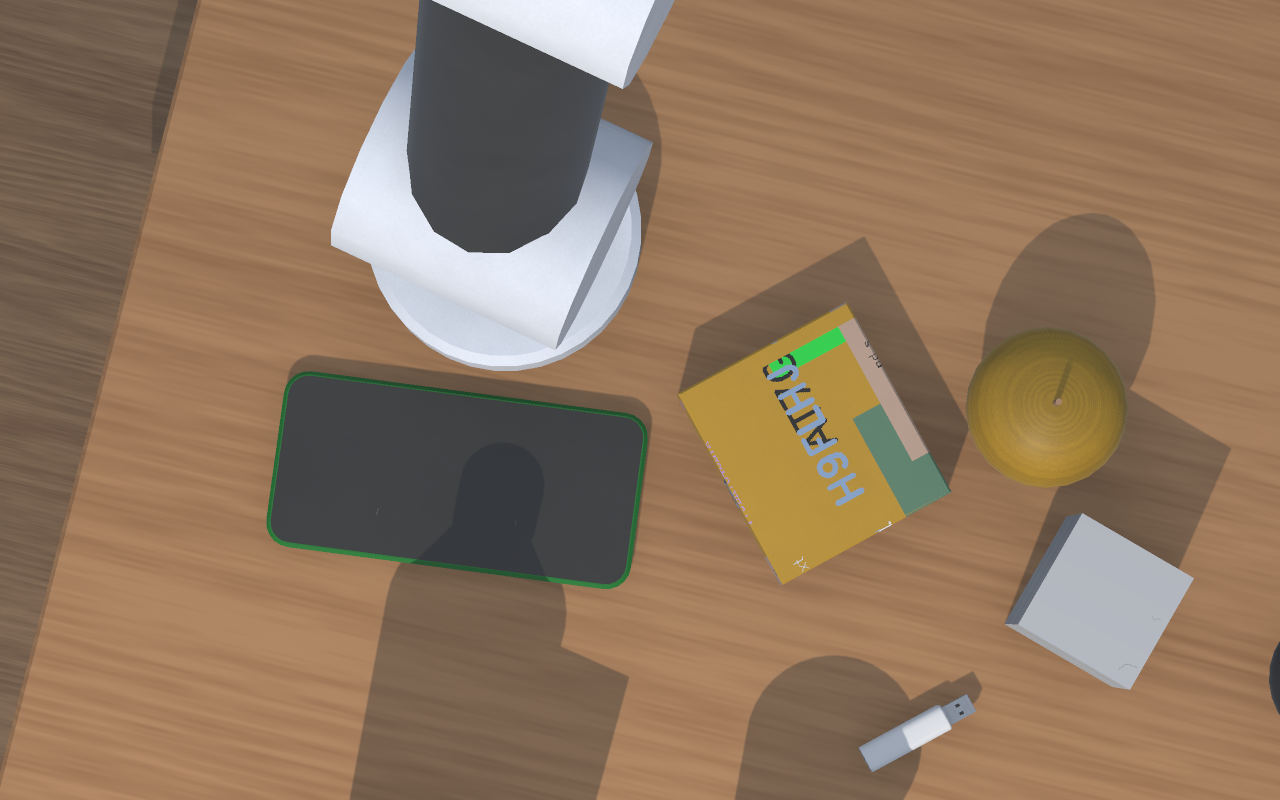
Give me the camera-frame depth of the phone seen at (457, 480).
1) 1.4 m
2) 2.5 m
1
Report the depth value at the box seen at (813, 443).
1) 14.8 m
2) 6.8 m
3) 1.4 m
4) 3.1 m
3
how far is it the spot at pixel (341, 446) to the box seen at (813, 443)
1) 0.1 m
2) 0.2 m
2
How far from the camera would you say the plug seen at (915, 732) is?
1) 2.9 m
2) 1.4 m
2
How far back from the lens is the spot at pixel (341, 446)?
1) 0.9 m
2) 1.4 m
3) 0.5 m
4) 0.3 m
2
